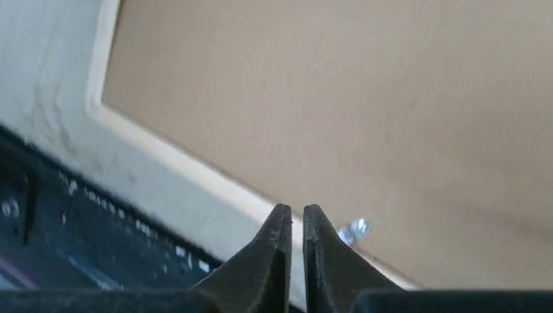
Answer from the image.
Operator: What is the distance between the surface at (487, 41) and the surface at (523, 53), measured point to point?
Robot: 1.5 cm
Operator: How far away does the surface at (284, 217) sit from the point where this was shot?
Robot: 12.8 cm
Operator: Camera distance of the surface at (142, 237)?
Robot: 31.8 cm
Operator: Can you tell how far the surface at (523, 53) is from the camera?
Robot: 17.7 cm
